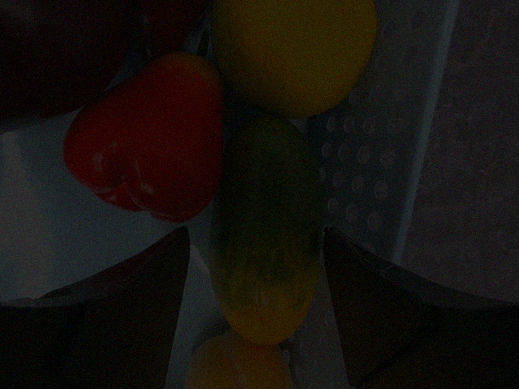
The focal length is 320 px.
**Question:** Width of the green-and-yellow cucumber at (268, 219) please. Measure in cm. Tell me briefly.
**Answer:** 5.3 cm, roughly.

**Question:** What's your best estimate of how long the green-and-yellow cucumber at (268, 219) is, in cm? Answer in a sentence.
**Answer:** I make the green-and-yellow cucumber at (268, 219) about 11.0 cm.

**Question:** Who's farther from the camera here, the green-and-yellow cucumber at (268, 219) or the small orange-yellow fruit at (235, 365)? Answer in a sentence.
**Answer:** My answer is the small orange-yellow fruit.

